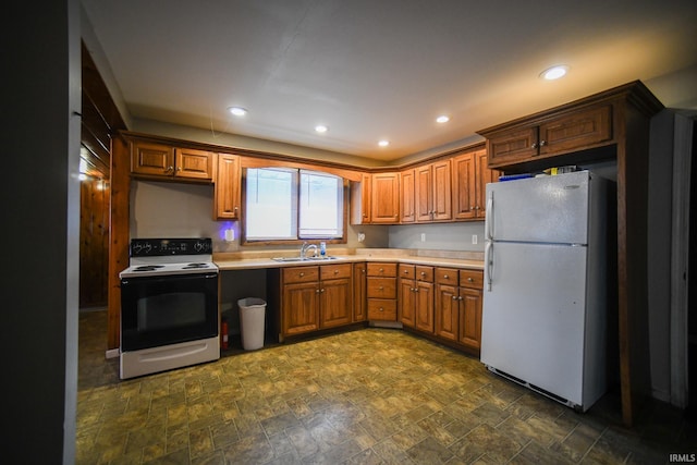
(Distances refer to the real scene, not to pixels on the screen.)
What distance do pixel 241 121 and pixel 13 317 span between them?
260 cm

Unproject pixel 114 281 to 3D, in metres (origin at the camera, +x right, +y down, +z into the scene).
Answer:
(-2.38, 0.50, 2.88)

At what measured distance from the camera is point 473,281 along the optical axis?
9.42 ft

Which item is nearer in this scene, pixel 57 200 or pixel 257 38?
pixel 57 200

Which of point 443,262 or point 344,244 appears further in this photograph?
point 344,244

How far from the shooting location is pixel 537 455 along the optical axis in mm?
1592

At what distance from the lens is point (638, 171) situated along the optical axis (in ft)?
6.81

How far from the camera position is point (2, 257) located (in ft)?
3.66

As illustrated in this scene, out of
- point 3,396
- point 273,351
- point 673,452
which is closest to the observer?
point 3,396

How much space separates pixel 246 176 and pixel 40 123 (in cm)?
246

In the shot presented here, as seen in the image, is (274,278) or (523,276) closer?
(523,276)

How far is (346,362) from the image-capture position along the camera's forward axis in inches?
110

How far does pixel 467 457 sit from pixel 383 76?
2.61 meters

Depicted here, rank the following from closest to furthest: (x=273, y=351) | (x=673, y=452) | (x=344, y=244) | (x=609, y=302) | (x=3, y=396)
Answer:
(x=3, y=396) → (x=673, y=452) → (x=609, y=302) → (x=273, y=351) → (x=344, y=244)

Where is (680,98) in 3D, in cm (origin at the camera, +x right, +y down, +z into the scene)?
(251, -101, 214)

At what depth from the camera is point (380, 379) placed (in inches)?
96.3

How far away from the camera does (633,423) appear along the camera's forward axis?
1.87 meters

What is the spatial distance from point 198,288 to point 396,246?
2.94 metres

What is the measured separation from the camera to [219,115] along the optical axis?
3.03m

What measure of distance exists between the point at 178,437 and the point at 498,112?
377 centimetres

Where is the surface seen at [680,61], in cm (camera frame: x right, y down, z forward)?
(238, -123, 203)

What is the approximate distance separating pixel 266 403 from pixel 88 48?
102 inches

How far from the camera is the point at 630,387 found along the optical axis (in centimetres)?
188
